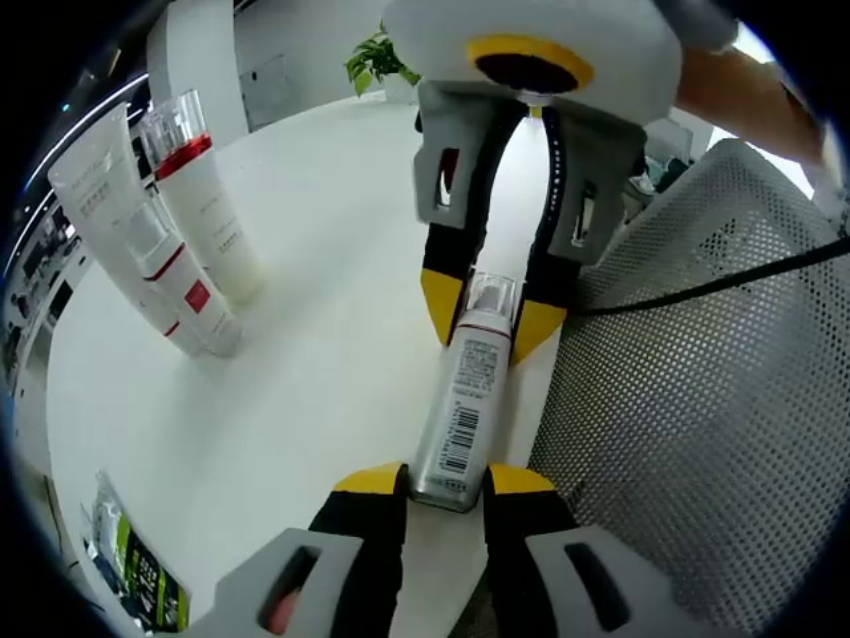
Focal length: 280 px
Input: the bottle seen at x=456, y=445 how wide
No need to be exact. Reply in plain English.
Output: Close to 3 centimeters.
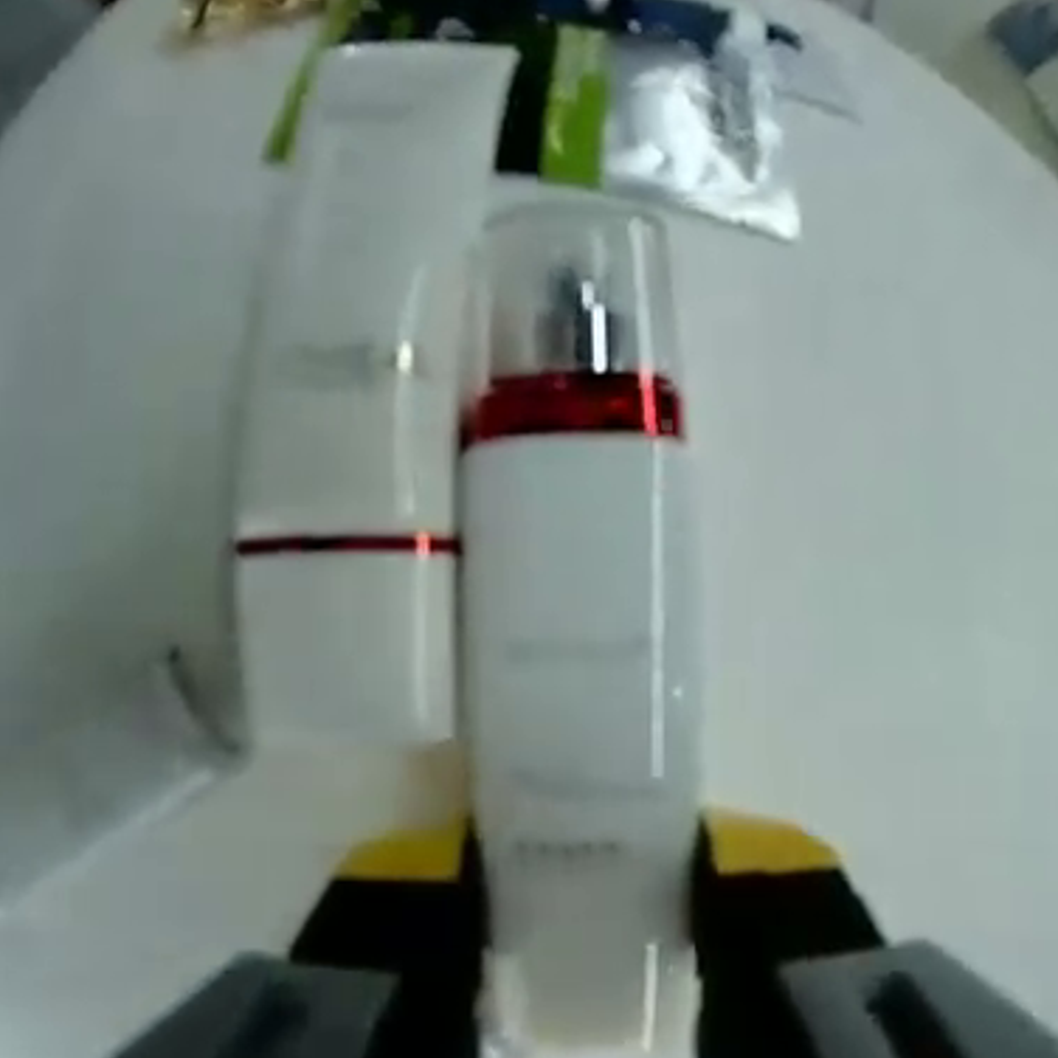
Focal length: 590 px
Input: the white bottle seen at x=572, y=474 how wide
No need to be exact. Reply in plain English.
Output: Close to 4 centimeters.
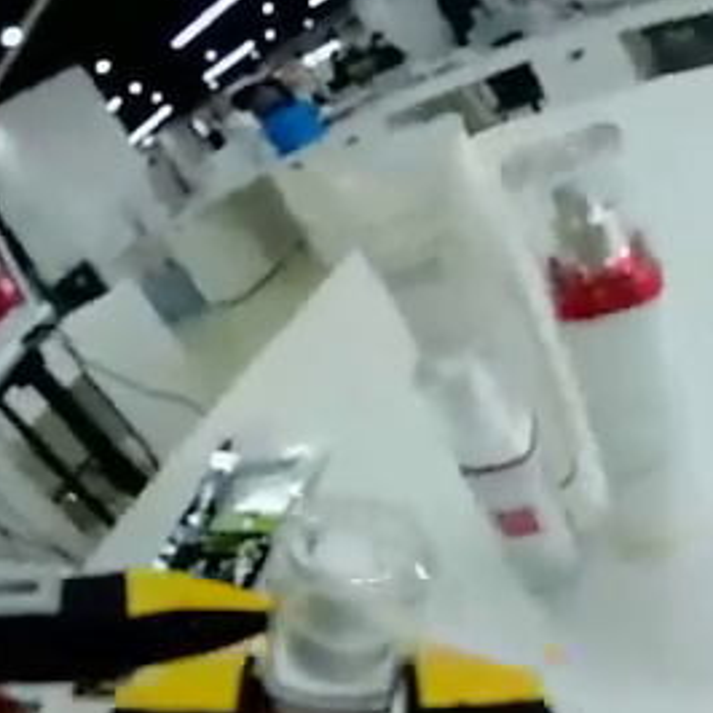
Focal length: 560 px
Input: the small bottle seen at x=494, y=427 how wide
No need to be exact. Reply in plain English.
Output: Close to 3 centimeters.
